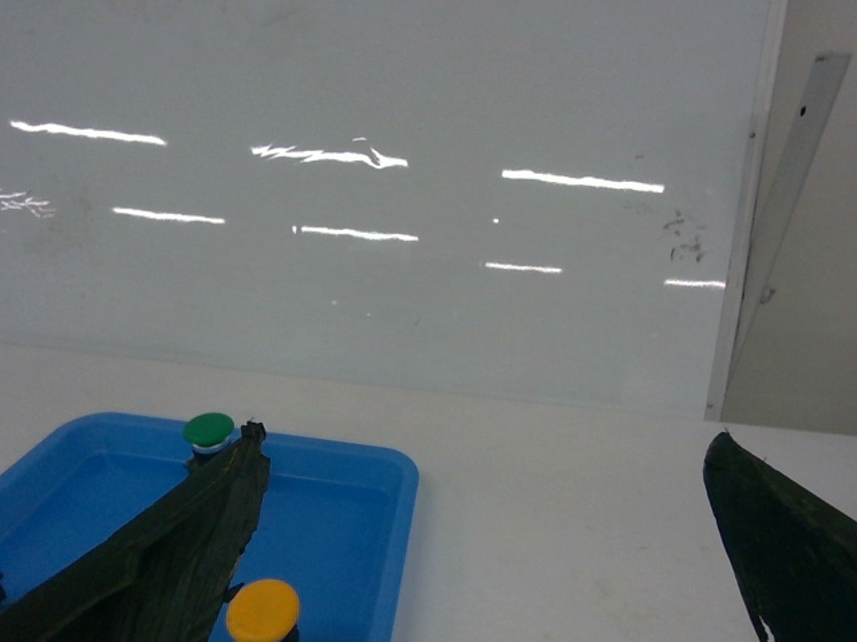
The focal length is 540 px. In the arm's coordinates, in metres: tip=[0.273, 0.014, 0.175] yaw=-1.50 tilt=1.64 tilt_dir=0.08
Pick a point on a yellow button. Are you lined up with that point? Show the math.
Yellow button: at (261, 611)
Where the gripper would land if lowered vertically: below the picture
Gap right in the picture ≈ -0.091 m
Gap up in the picture ≈ 0.111 m
Picture right, in the arm's axes = (cos(yaw), sin(yaw)) = (cos(-1.50), sin(-1.50)) = (0.071, -0.997)
Picture up, in the arm's axes = (-sin(yaw), cos(yaw)) = (0.997, 0.071)
Move = gap right * picture right + gap up * picture up = -0.091 * (0.071, -0.997) + 0.111 * (0.997, 0.071) = (0.104, 0.099) m
Target = tip + move = (0.273, 0.014) + (0.104, 0.099) = (0.377, 0.113) m
Distance to move = sqrt(0.104^2 + 0.099^2) = 0.144 m
Lined up (within 0.02 m)? 0.144 >= 0.02, so no
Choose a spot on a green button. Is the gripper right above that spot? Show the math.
Green button: at (208, 428)
Where the gripper would land if lowered vertically: below the picture
Gap right in the picture ≈ -0.179 m
Gap up in the picture ≈ 0.260 m
Picture right, in the arm's axes = (cos(yaw), sin(yaw)) = (cos(-1.50), sin(-1.50)) = (0.071, -0.997)
Picture up, in the arm's axes = (-sin(yaw), cos(yaw)) = (0.997, 0.071)
Move = gap right * picture right + gap up * picture up = -0.179 * (0.071, -0.997) + 0.260 * (0.997, 0.071) = (0.247, 0.197) m
Target = tip + move = (0.273, 0.014) + (0.247, 0.197) = (0.520, 0.211) m
Distance to move = sqrt(0.247^2 + 0.197^2) = 0.316 m
Lined up (within 0.02 m)? 0.316 >= 0.02, so no
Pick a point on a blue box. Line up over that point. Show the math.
Blue box: at (336, 523)
Where the gripper would land if lowered vertically: below the picture
Gap right in the picture ≈ -0.077 m
Gap up in the picture ≈ 0.245 m
Picture right, in the arm's axes = (cos(yaw), sin(yaw)) = (cos(-1.50), sin(-1.50)) = (0.071, -0.997)
Picture up, in the arm's axes = (-sin(yaw), cos(yaw)) = (0.997, 0.071)
Move = gap right * picture right + gap up * picture up = -0.077 * (0.071, -0.997) + 0.245 * (0.997, 0.071) = (0.239, 0.094) m
Target = tip + move = (0.273, 0.014) + (0.239, 0.094) = (0.512, 0.108) m
Distance to move = sqrt(0.239^2 + 0.094^2) = 0.257 m
Lined up to begin with (within 0.02 m)? 0.257 >= 0.02, so no
